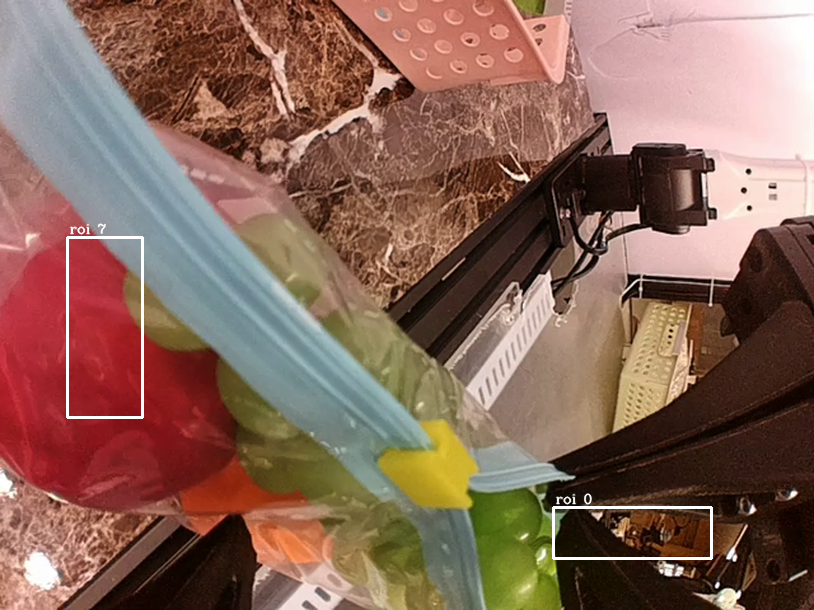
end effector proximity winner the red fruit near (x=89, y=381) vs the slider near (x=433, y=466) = slider
